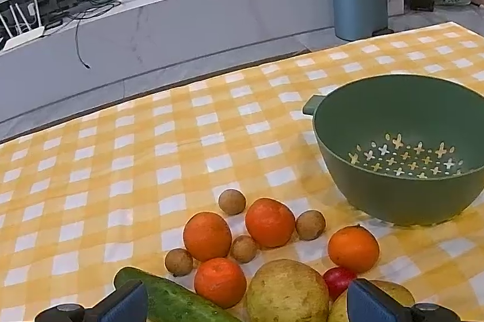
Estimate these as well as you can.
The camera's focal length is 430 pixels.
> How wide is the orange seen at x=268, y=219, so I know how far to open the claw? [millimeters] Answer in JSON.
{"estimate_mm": 47}
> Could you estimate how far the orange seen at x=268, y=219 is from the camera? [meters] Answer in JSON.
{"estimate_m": 0.385}
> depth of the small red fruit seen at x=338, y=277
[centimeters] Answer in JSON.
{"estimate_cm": 34.2}
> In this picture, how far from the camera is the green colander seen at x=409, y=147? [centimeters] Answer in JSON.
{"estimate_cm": 48.9}
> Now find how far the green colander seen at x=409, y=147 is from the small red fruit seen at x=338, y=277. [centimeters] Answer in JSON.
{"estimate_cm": 22.5}
